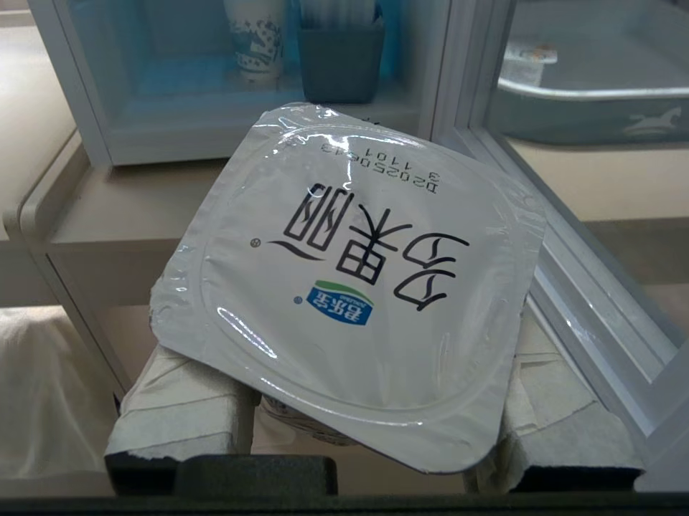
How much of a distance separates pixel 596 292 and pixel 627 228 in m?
0.220

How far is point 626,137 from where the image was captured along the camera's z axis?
0.551m

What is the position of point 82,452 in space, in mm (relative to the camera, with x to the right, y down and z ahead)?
(-438, 326, 738)

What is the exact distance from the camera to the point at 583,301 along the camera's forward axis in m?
0.280

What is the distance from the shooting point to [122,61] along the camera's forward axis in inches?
18.95

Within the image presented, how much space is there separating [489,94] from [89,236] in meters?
0.382

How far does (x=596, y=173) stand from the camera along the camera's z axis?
0.515m

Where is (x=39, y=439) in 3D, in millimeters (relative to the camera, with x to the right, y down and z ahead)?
(-512, 305, 732)

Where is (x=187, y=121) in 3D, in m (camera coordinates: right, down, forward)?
(-0.164, -0.142, 0.471)

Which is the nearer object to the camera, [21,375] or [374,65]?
[374,65]

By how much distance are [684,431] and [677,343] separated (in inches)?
2.73

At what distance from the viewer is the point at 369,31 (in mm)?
436

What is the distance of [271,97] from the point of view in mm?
510

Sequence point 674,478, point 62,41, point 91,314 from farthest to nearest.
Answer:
point 91,314 → point 62,41 → point 674,478

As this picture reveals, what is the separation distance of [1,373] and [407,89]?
747 millimetres

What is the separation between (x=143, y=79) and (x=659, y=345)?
0.558 m

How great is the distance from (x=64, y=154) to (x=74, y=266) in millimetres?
127

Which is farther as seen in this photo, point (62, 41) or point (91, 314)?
point (91, 314)

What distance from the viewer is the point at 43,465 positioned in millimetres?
743

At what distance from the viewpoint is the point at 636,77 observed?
69.0 centimetres

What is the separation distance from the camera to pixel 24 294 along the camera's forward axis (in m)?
0.470

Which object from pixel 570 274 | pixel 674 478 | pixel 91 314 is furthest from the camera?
pixel 91 314

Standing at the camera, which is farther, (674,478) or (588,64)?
(588,64)
